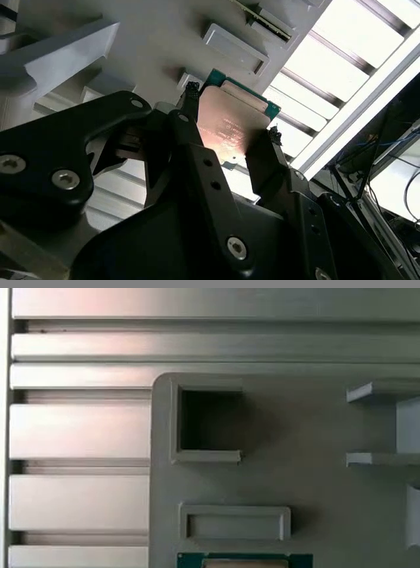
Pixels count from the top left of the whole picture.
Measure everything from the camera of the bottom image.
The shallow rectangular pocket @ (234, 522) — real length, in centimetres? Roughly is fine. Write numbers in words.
Six centimetres.
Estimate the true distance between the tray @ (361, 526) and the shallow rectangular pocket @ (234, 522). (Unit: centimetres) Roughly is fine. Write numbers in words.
Seven centimetres.
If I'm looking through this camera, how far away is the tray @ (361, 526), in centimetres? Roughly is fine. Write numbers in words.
Twenty-six centimetres.
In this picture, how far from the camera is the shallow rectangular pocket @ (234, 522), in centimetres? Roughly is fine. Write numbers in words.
Twenty-five centimetres.
